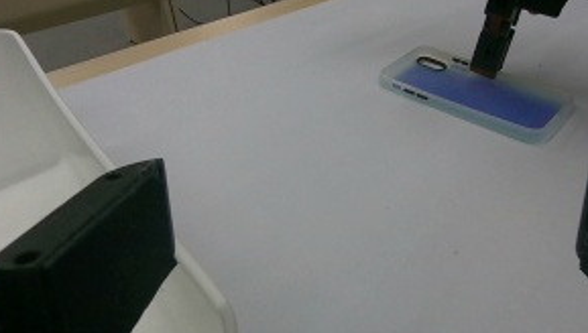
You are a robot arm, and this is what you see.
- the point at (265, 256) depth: 241 mm
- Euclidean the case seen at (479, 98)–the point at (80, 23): 1819 mm
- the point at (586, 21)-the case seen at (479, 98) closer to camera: the case seen at (479, 98)
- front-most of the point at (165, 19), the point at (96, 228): the point at (96, 228)
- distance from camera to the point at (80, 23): 1788 mm
